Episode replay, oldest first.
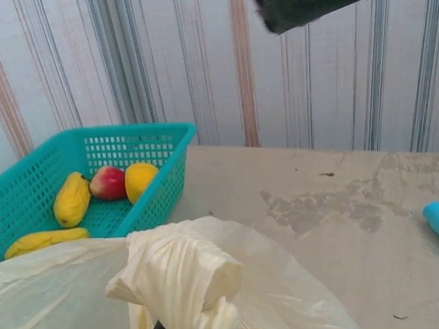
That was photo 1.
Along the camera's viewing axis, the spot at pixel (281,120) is 30.3 inches out.
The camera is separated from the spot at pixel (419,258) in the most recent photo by 17.5 inches.
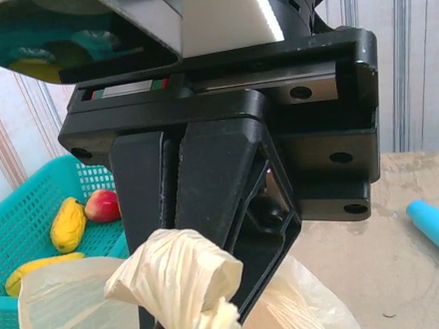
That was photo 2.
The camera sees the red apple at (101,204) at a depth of 24.6 inches.
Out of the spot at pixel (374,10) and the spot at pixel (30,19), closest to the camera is the spot at pixel (30,19).
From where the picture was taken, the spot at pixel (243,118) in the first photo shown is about 31.4 inches away.
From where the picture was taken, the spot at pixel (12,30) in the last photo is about 2.6 inches away.
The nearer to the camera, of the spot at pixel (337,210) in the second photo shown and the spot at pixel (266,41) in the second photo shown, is the spot at pixel (266,41) in the second photo shown.
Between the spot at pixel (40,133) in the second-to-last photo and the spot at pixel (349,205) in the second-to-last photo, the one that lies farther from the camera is the spot at pixel (40,133) in the second-to-last photo.
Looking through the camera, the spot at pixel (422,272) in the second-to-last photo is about 16.8 inches away.
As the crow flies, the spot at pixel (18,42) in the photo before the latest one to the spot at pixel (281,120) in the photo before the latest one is 19.0 inches.
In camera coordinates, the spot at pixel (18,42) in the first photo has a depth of 23.1 inches.
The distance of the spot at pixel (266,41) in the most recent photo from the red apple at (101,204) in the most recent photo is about 22.1 inches.
